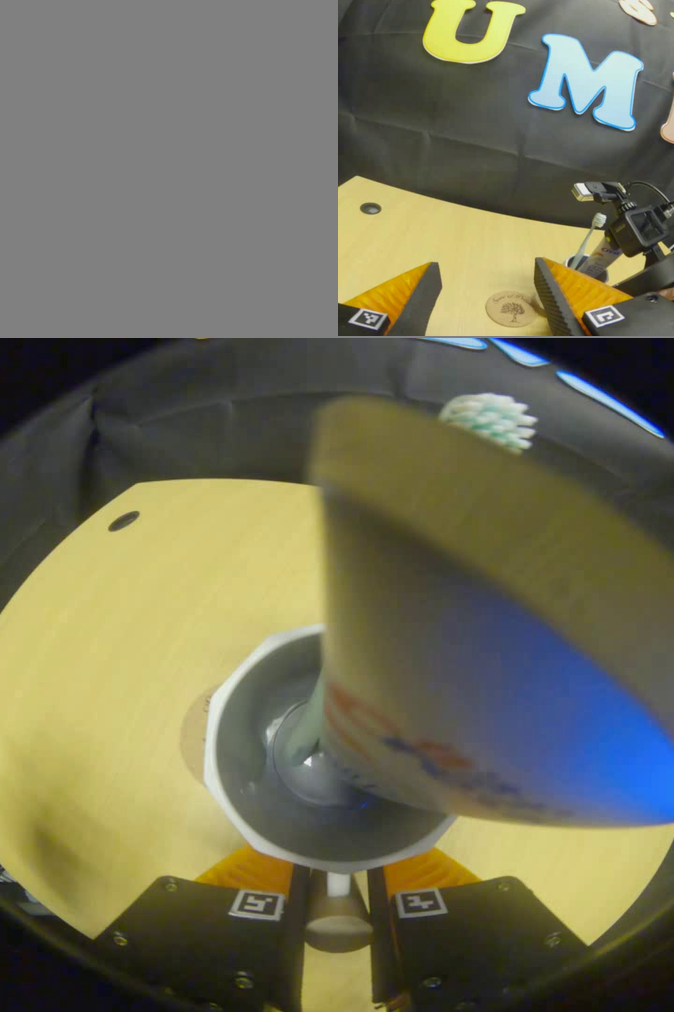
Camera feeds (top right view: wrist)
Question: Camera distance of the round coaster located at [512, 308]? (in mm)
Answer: Approximately 330 mm.

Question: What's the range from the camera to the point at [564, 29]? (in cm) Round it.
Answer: Roughly 64 cm.

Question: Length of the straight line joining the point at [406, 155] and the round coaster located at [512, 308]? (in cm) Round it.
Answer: Approximately 69 cm.

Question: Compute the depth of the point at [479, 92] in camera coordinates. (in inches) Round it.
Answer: Looks like 28 in.

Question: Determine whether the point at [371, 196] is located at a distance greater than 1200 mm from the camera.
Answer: no

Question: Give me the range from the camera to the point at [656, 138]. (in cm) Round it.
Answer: 75 cm or so.

